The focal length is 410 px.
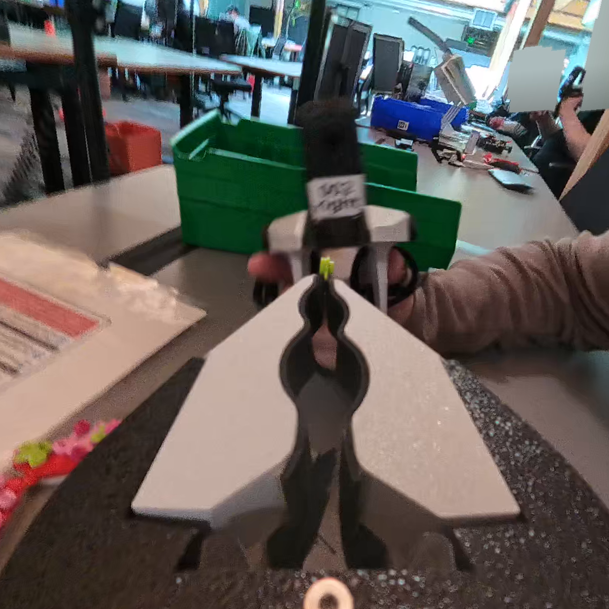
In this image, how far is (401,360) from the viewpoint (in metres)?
0.094

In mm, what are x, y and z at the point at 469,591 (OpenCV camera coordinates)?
(21, 36, 48)

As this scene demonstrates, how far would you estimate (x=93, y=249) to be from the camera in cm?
39.8

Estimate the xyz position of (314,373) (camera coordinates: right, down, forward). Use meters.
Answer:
(0.008, 0.052, 0.300)

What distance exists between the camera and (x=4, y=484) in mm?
188

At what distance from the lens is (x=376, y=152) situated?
56.9cm

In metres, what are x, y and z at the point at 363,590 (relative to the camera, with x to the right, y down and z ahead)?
(0.007, 0.036, 0.049)

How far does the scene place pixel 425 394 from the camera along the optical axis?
84mm

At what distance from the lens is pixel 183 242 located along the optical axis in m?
0.444

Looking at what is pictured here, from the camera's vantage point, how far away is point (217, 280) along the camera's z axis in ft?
1.278

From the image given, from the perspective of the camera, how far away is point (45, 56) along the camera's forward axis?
5.106 feet

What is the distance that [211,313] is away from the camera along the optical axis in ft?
1.126
